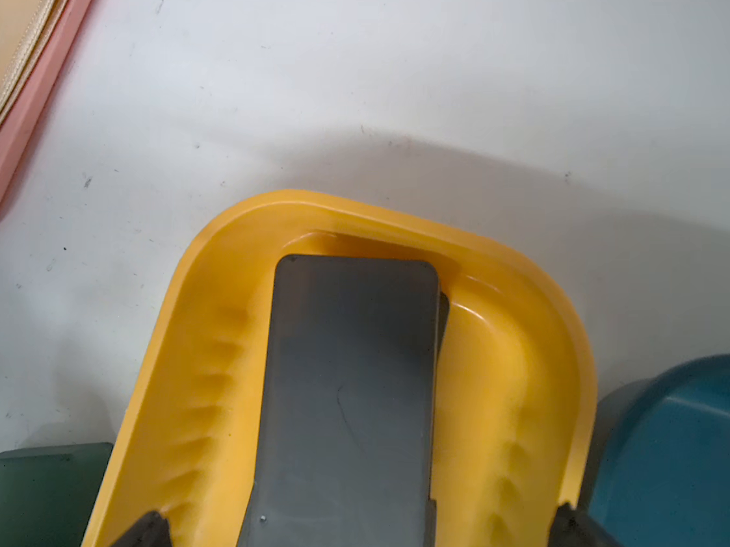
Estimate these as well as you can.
[INFO] nearer item, the spot at pixel 312,323 vs the spot at pixel 509,49: the spot at pixel 312,323
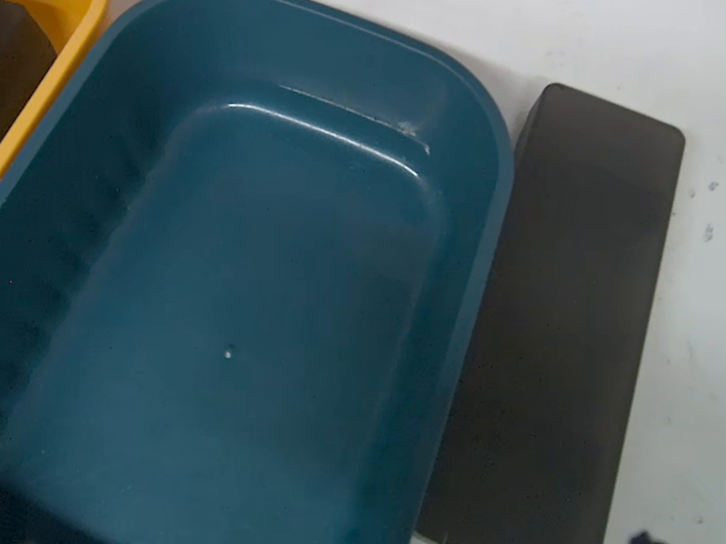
[INFO] nearer item, the spot at pixel 538,249 vs the spot at pixel 637,68: the spot at pixel 538,249
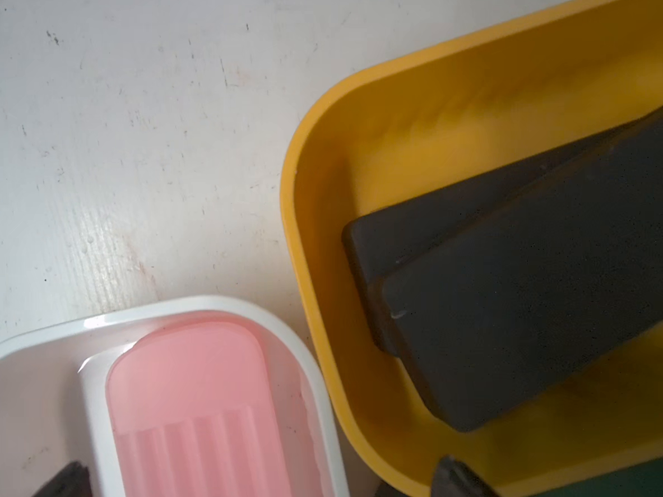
[INFO] nearer item, the spot at pixel 205,92 vs the spot at pixel 378,445: the spot at pixel 378,445
